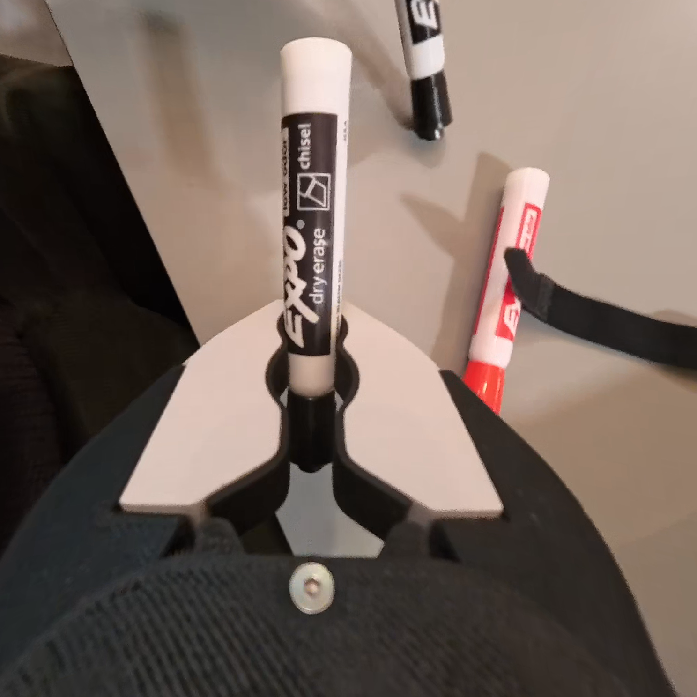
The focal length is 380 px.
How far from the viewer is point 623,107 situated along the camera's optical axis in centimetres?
20.8

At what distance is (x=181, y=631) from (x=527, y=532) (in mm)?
53

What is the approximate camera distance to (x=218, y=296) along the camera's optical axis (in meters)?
0.173

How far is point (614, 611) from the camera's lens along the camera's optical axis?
0.058 meters

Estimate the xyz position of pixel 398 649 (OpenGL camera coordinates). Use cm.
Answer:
(0.5, -3.6, -4.8)

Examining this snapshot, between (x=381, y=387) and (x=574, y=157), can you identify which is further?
(x=574, y=157)

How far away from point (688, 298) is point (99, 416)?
12.69 inches

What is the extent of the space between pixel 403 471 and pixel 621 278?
7.41 inches

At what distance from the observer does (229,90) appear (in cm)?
18.0

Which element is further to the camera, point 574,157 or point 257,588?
point 574,157

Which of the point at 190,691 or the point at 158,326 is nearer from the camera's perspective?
the point at 190,691

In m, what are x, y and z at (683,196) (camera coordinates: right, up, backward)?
(0.172, 0.080, -0.209)

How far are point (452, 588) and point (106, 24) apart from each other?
0.883 ft

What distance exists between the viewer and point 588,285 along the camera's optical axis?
0.652 ft

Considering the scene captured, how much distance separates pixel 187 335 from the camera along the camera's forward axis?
24.1 cm

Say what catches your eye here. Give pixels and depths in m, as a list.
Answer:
- red marker (502, 296): 0.174 m
- black strap (643, 329): 0.196 m

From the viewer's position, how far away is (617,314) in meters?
0.195

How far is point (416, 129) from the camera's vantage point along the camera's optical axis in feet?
0.612
